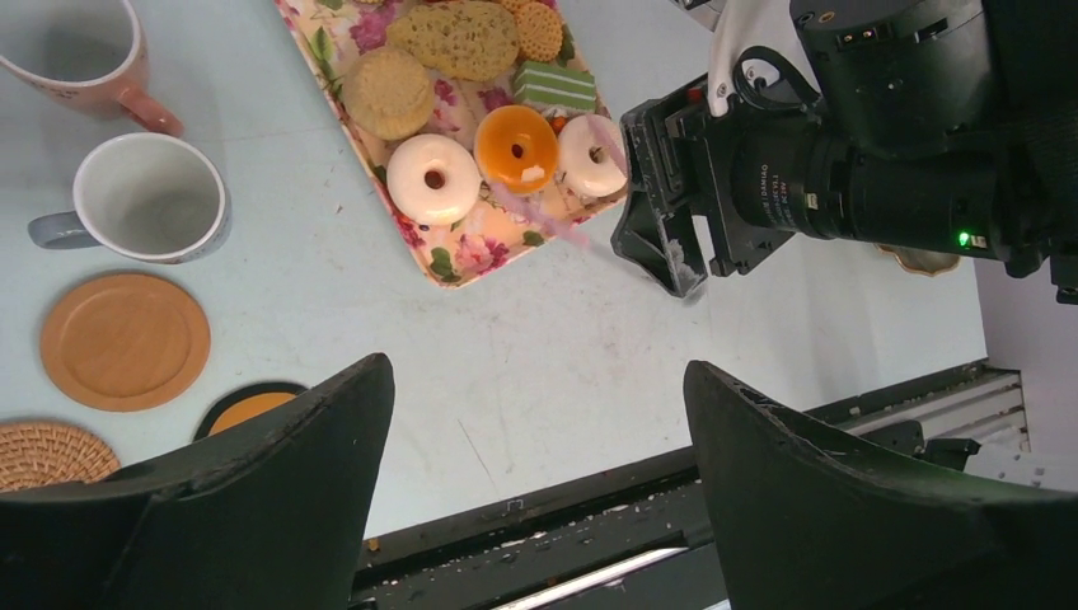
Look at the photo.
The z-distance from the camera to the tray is 0.410 metres.
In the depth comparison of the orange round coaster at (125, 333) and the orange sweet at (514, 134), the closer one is the orange round coaster.
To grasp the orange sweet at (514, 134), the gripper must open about 0.069 metres.
